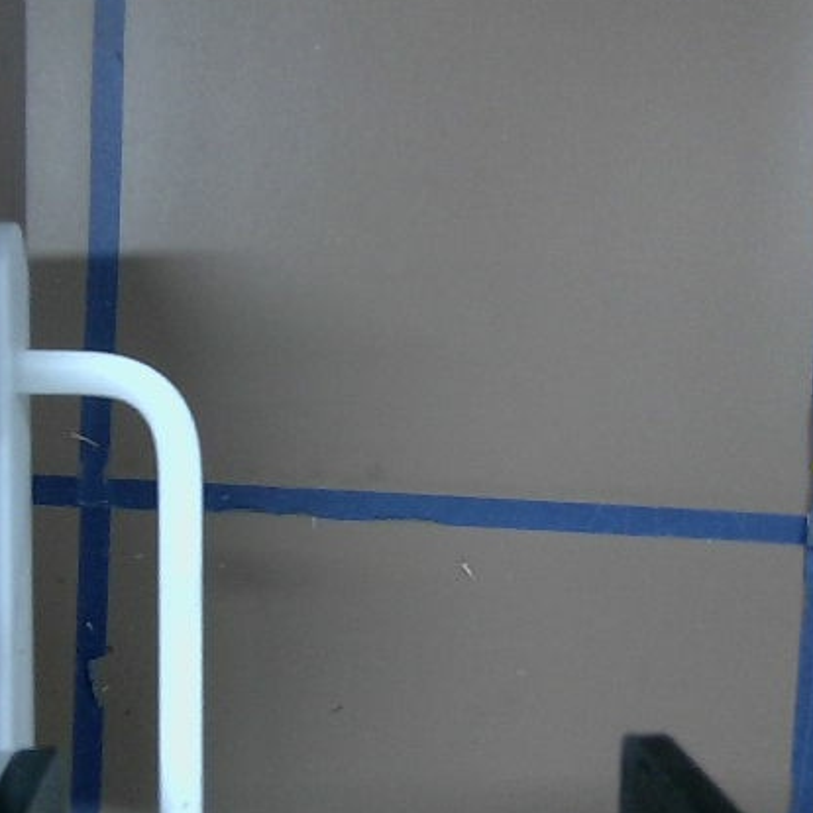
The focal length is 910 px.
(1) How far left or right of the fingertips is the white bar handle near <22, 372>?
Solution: left by 53 mm
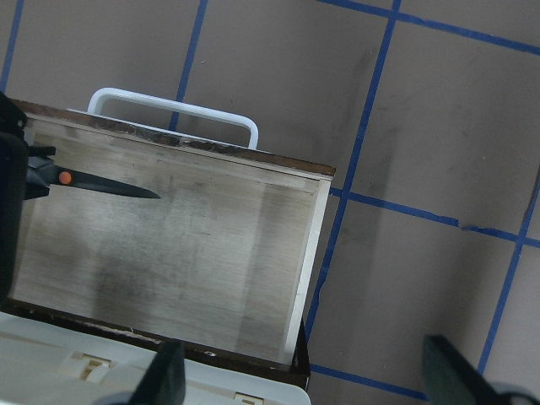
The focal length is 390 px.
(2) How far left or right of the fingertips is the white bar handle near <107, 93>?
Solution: left by 174 mm
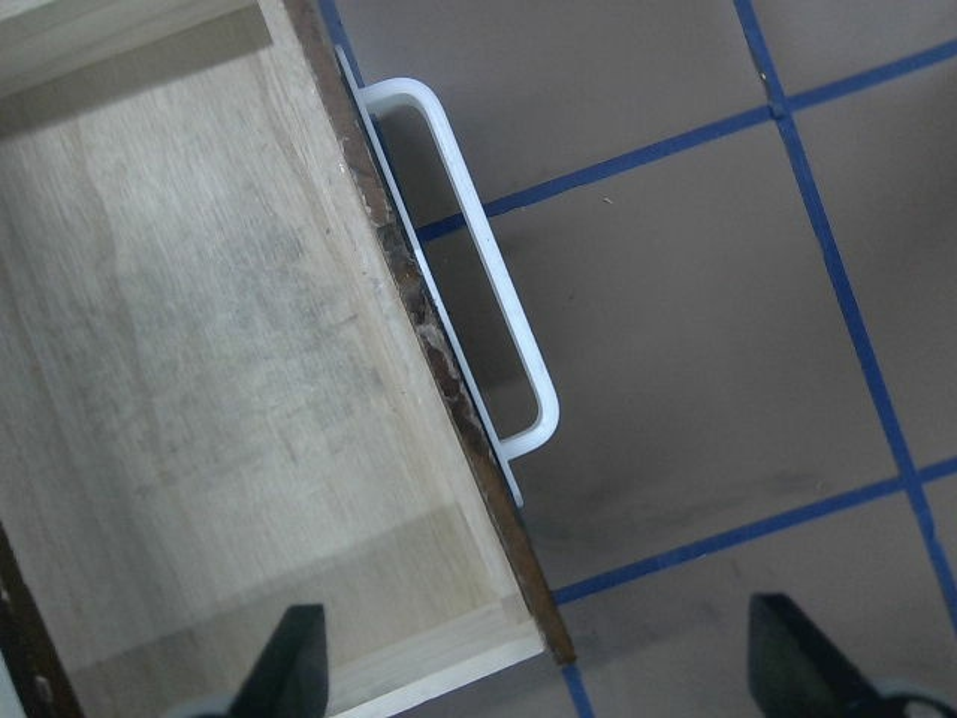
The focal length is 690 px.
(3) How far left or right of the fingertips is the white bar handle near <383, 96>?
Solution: left by 54 mm
